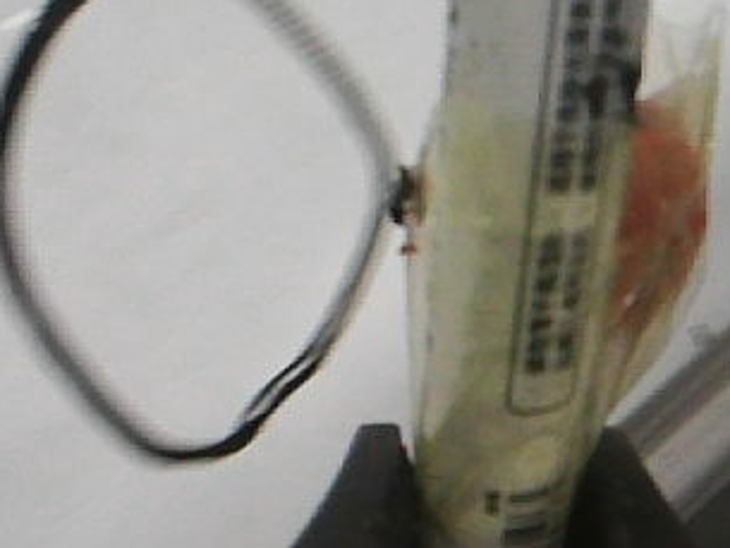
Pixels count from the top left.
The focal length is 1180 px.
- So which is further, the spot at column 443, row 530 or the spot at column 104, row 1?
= spot at column 104, row 1
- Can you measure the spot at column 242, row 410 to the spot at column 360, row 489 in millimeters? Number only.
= 99
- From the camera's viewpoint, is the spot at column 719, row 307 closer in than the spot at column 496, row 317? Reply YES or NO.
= NO
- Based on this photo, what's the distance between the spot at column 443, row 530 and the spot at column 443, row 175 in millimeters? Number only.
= 33
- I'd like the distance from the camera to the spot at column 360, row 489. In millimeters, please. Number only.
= 99
